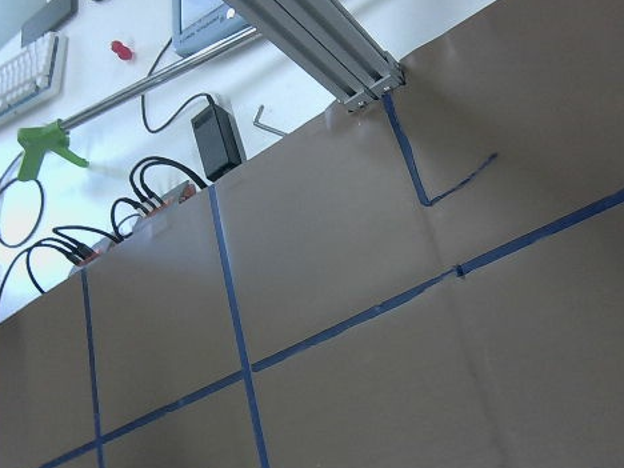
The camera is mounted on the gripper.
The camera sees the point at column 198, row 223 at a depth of 76 cm.
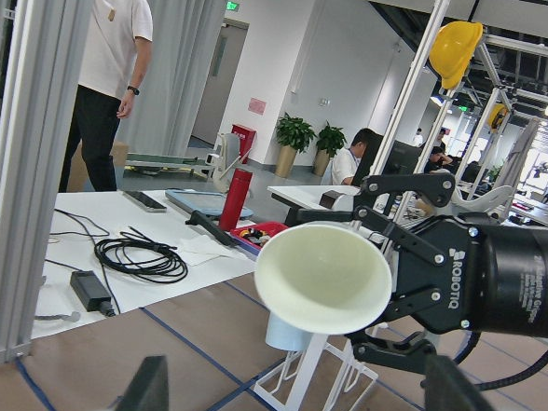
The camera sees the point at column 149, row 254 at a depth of 112 cm.
